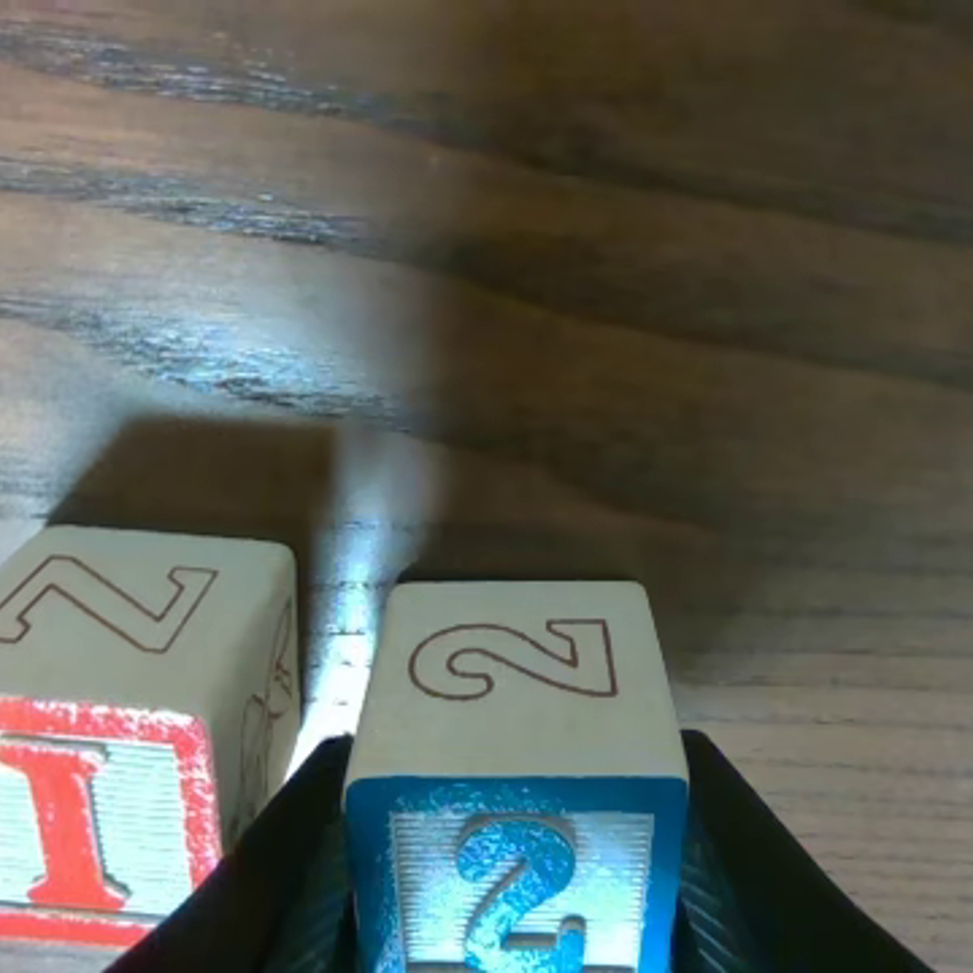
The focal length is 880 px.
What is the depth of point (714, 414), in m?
0.093
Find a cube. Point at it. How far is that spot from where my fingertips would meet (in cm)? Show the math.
Where the fingertips would meet: pixel (498, 804), depth ≈ 9.5 cm
Cube: pixel (517, 771), depth ≈ 7.4 cm
Forward = object depth - fingertip depth = 7.4 - 9.5 = -2.1 cm
Right of the fingertips ≈ 0.2 cm
Down from the fingertips ≈ -1.1 cm
Total distance = √(forward² + right² + down²) = √((-2.1)² + 0.2² + (-1.1)²) = 2.4 cm
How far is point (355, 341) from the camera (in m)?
0.090
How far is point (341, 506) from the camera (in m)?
0.098
